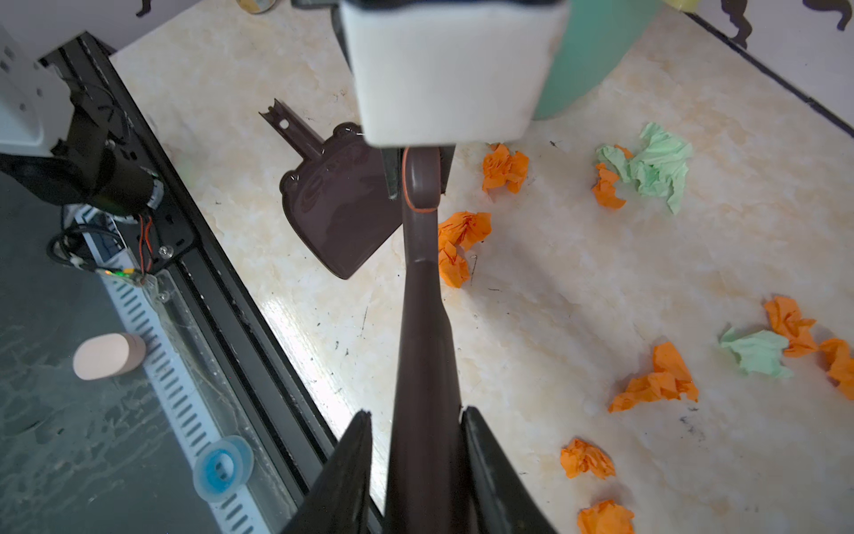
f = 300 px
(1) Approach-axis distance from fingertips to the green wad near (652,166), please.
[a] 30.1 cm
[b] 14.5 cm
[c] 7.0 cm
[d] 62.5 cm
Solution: a
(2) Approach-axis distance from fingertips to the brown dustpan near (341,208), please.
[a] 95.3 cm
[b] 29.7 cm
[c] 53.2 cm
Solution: b
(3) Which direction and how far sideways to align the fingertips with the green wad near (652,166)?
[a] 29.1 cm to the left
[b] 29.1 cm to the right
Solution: b
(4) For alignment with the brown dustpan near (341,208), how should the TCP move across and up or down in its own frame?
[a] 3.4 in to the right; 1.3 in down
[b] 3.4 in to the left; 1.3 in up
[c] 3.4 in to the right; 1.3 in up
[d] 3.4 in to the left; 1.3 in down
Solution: d
